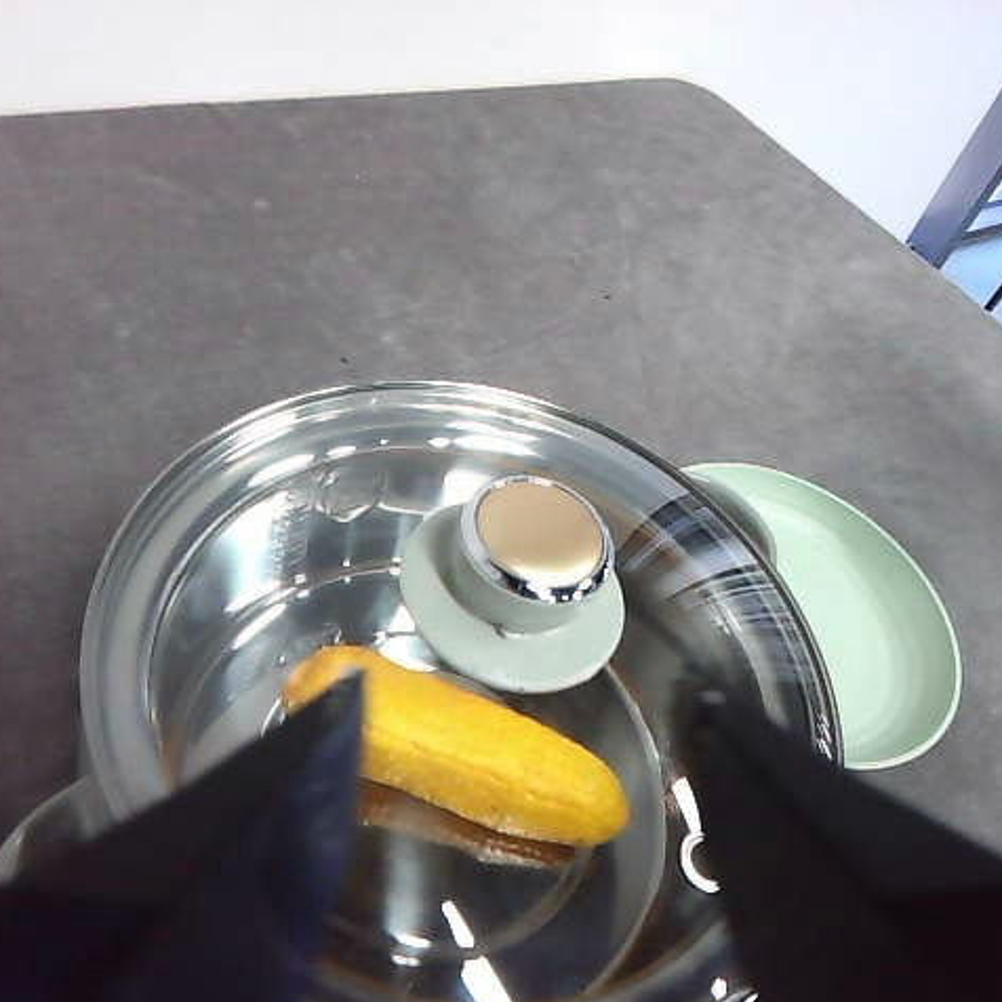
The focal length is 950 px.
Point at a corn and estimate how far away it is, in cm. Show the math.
Position in the image: (438, 742)
Edges: (289, 681), (627, 819)
Apparent span = sqrt((627 - 289)^2 + (819 - 681)^2) = 365 px
Physical span ≈ 12.4 cm
Distance = focal length * physical span / apparent span = 950 * 12.4 / 365 = 32.3 cm
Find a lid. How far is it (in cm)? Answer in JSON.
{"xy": [257, 558], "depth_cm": 34.9}
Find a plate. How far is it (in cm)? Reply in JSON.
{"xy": [874, 611], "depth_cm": 56.2}
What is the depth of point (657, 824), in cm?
34.8
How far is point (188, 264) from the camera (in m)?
0.60
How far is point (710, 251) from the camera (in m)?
0.80
